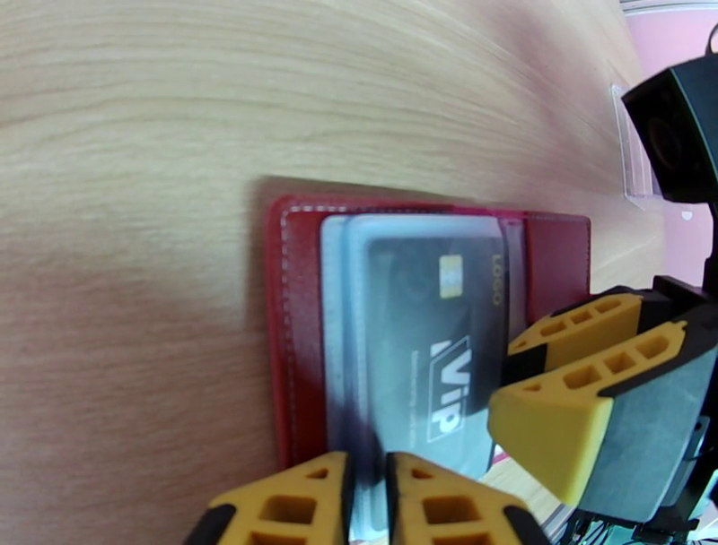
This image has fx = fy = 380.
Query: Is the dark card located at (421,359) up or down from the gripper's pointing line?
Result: up
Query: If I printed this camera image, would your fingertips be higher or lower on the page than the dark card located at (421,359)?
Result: lower
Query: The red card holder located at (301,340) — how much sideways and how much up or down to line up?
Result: 0.016 meters to the left, then 0.035 meters up
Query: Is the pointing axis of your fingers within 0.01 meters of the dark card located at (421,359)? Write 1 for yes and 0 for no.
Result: 0
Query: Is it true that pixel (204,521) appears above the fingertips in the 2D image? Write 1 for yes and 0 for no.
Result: 0
